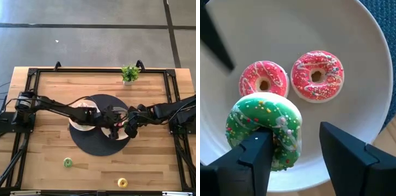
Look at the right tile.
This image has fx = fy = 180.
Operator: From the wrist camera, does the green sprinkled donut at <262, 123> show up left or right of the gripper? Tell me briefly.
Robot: My answer: left.
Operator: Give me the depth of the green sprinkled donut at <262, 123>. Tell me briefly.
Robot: I'd say 9.1 centimetres.
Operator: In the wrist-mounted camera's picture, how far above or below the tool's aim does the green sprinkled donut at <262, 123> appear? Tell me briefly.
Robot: Go 1.2 centimetres up.
